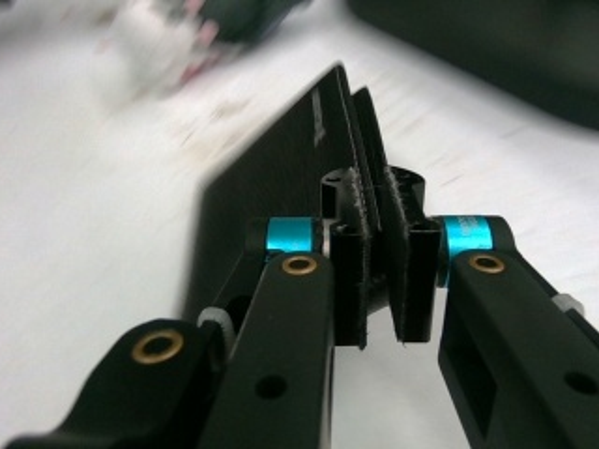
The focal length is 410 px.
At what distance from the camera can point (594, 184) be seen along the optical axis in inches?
6.96

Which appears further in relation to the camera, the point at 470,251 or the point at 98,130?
the point at 98,130

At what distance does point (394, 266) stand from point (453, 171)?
0.13 meters

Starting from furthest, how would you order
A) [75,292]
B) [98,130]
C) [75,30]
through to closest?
1. [75,30]
2. [98,130]
3. [75,292]

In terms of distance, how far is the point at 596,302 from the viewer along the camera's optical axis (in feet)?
0.48

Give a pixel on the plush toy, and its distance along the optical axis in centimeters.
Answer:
(160, 42), 26.4 centimeters

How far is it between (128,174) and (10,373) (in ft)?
0.37

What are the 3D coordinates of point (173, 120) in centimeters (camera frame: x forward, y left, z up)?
(26.7, 8.0, 6.6)

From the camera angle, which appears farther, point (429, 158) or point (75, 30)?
point (75, 30)

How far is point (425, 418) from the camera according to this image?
13.5 centimetres

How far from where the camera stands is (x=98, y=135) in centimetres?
27.3

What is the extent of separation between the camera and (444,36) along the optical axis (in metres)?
0.23

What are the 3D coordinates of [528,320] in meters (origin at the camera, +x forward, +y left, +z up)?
(0.059, -0.035, -0.015)

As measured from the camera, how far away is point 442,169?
7.87 inches

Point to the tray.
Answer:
(547, 64)

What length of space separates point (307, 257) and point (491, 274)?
0.112 feet

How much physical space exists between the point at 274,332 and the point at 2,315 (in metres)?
0.19

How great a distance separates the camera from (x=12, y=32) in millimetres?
402

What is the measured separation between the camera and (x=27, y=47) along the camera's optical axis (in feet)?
1.23
